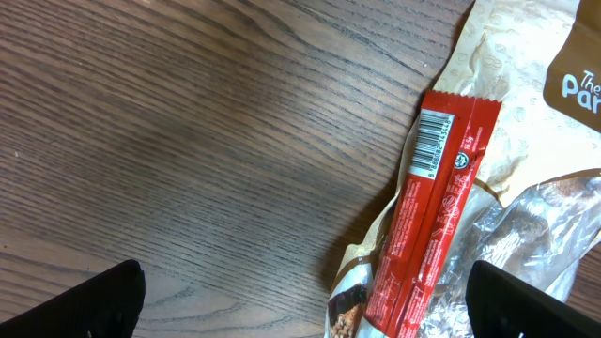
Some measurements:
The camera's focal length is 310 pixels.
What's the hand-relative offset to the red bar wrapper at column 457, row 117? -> 7.5 cm right, 3.1 cm up and 6.9 cm forward.
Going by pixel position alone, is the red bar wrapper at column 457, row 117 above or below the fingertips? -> In the photo, the red bar wrapper at column 457, row 117 is above the fingertips.
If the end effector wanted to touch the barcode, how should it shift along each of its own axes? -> Roughly 6.6 cm right, 2.8 cm up and 7.3 cm forward.
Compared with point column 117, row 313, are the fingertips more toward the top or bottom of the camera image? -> The fingertips are nearer the top of the camera image than point column 117, row 313.
